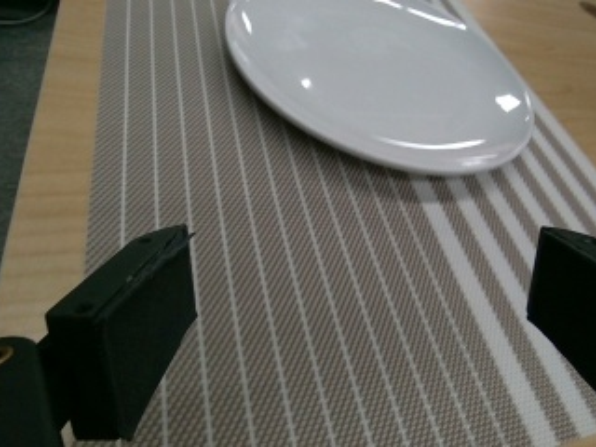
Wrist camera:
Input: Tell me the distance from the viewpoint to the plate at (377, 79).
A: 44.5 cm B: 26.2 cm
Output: B
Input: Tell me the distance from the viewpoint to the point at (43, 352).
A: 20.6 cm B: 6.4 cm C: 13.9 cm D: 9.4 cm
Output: B
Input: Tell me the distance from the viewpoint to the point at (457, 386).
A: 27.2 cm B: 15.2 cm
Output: B
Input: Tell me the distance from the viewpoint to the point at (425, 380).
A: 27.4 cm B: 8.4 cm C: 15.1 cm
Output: C
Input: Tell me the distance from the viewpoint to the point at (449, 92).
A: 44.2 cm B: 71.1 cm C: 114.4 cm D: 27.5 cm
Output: D
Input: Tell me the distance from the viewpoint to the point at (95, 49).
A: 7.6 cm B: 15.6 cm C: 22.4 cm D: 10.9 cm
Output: C
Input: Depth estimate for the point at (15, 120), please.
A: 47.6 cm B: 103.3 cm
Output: B
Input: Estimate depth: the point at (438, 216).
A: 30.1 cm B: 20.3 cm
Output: B
